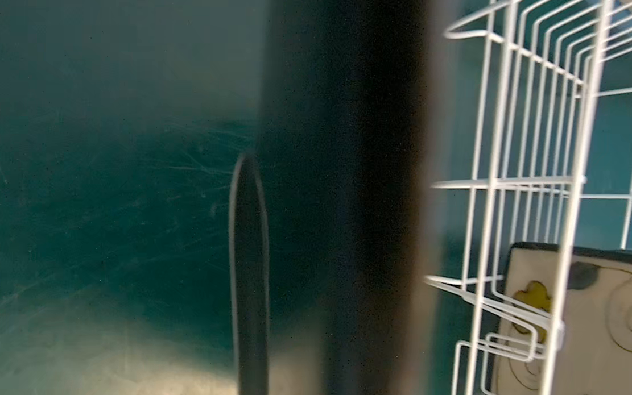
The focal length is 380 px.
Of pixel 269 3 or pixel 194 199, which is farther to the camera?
pixel 269 3

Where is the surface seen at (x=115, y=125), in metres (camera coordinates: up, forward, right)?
(0.030, 0.176, -0.095)

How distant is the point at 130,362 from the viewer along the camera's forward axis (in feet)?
0.58

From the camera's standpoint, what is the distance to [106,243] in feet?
0.56

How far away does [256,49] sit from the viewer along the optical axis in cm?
22.5

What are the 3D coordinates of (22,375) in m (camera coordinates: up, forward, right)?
(-0.074, 0.149, -0.132)

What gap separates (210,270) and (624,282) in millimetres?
283

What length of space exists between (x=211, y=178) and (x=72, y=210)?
70 millimetres

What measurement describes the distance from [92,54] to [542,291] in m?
0.37

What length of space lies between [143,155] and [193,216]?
38mm

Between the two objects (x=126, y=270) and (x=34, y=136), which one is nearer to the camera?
(x=34, y=136)

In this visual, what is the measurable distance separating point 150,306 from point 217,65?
0.12 metres

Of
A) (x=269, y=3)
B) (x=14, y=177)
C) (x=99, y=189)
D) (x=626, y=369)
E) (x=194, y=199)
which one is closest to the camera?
(x=14, y=177)

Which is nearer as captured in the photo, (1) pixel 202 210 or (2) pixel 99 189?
(2) pixel 99 189

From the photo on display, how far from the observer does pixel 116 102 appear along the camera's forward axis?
177 millimetres

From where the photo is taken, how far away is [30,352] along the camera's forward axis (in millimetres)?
151

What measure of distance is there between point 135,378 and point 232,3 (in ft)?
0.63

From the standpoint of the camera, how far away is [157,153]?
18.8 cm

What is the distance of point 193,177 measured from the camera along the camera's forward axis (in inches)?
7.90

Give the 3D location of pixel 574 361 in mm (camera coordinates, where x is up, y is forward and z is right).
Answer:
(-122, 309, 201)

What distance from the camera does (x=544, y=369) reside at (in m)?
0.23

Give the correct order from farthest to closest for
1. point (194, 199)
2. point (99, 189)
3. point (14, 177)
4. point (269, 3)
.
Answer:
point (269, 3)
point (194, 199)
point (99, 189)
point (14, 177)

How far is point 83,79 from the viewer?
0.17 meters
